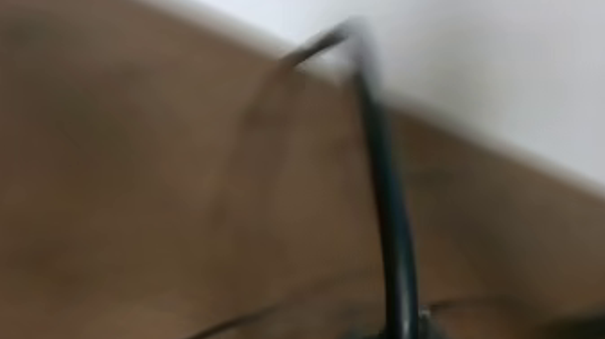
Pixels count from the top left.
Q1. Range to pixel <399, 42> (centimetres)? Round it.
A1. 60 centimetres

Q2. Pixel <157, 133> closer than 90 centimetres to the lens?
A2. yep

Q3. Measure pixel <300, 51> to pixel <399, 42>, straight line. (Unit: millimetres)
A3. 104 millimetres

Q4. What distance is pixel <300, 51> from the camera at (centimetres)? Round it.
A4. 62 centimetres

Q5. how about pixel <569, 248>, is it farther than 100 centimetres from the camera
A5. nope

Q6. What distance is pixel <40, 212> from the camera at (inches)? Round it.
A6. 17 inches

